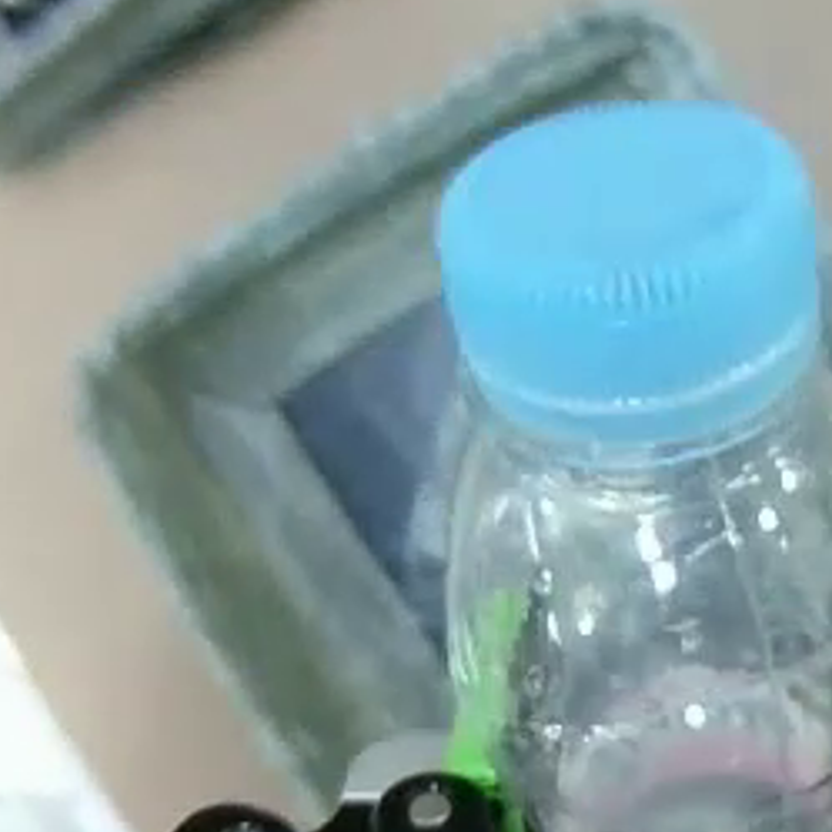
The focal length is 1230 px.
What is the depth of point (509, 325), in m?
0.093
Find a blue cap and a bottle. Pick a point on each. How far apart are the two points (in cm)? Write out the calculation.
Blue cap: at (626, 245), depth ≈ 9.1 cm
Bottle: at (679, 589), depth ≈ 10.2 cm
Gap in the image plane ≈ 2.8 cm
Depth gap = 10.2 - 9.1 = 1.1 cm
Distance = √(gap in the image plane² + depth gap²) = √(2.8² + 1.1²) = 3.0 cm
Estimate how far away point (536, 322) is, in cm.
9.1
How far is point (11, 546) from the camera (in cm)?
44.7
